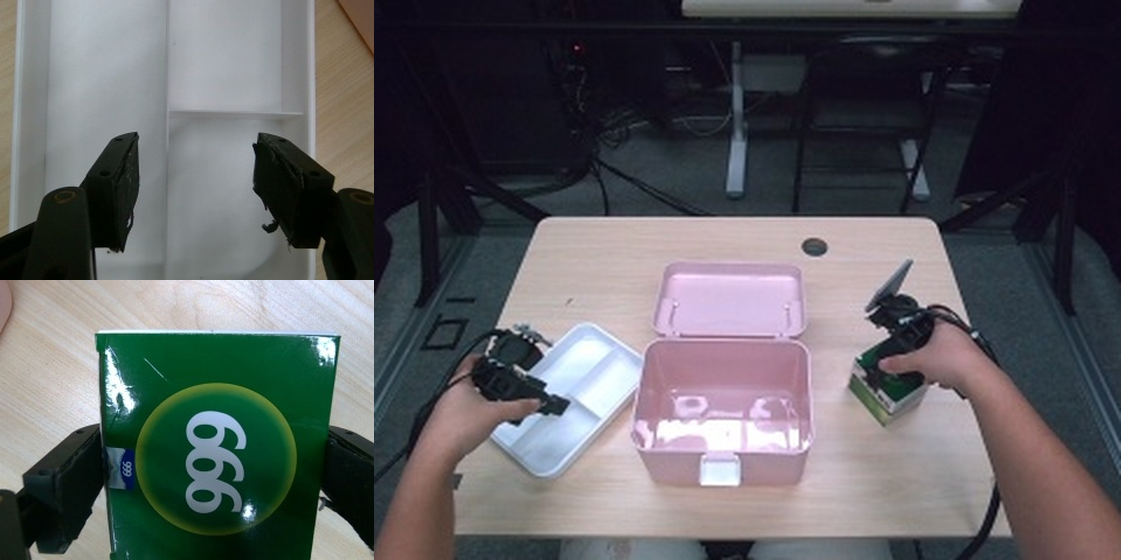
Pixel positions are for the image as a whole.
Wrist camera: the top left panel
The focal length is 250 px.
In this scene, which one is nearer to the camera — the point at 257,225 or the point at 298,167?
the point at 298,167

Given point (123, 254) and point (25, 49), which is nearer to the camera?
point (25, 49)

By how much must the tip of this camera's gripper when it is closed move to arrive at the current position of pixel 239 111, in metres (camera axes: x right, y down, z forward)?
(0.026, -0.025, 0.039)

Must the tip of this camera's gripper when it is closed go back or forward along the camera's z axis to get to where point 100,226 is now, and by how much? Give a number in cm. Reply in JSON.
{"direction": "back", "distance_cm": 4.0}

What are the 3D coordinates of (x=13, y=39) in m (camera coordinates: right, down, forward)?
(-0.108, -0.063, 0.153)

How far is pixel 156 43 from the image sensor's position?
16.1 centimetres

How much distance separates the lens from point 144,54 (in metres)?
0.160

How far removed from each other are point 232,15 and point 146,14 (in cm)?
5.6

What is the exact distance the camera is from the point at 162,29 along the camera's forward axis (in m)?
0.161

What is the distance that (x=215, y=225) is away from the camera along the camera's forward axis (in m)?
0.161

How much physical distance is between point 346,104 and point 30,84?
0.194 meters

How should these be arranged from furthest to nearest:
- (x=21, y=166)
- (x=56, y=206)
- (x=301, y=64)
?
(x=301, y=64), (x=21, y=166), (x=56, y=206)

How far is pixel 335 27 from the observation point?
0.171 m

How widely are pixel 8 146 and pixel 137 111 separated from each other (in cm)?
8.2

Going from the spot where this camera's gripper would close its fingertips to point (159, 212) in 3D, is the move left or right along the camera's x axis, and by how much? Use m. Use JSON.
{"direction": "left", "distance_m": 0.022}

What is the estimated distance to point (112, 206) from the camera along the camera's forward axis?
0.072 metres

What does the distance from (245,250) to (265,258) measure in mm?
14

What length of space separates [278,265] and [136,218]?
96mm

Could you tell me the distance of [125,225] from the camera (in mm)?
82

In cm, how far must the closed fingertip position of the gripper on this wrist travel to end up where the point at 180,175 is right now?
4.9

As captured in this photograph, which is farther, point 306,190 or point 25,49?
point 25,49

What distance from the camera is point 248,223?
0.163m

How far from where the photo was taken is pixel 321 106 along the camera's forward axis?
0.169m

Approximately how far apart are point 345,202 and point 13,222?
0.467 feet

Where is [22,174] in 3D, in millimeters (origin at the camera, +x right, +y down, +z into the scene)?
(-86, 18, 128)

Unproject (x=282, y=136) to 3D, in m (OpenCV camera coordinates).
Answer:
(0.062, -0.003, 0.167)

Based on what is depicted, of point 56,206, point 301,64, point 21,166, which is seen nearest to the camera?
point 56,206
